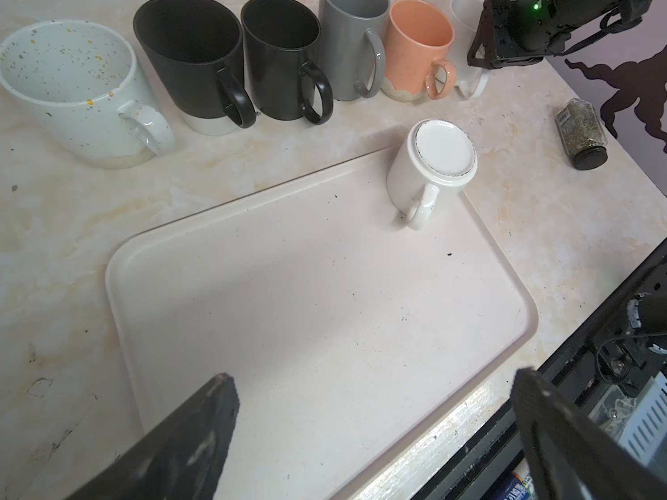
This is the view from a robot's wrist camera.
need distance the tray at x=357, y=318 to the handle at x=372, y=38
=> Roughly 0.284 m in a straight line.
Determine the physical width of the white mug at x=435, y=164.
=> It's about 0.073 m across.
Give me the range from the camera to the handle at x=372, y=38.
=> About 0.332 m from the camera.
